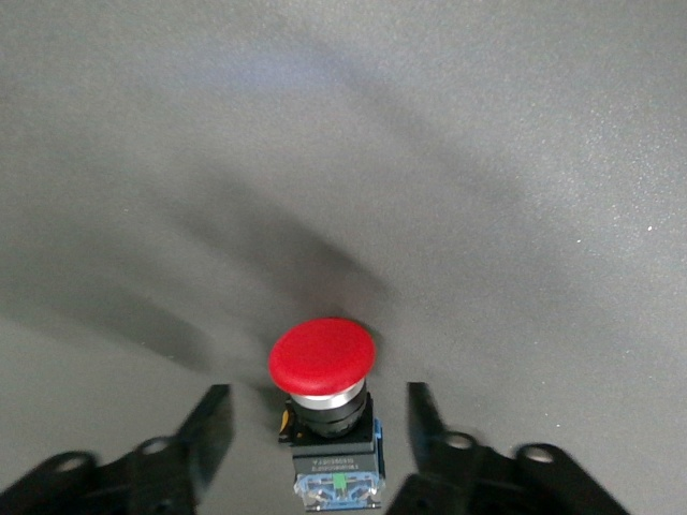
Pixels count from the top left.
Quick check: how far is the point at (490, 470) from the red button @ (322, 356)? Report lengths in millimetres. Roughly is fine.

65 millimetres

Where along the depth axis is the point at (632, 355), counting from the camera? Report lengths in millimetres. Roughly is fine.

173 millimetres

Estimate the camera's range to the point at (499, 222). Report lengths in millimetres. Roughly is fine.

151 millimetres

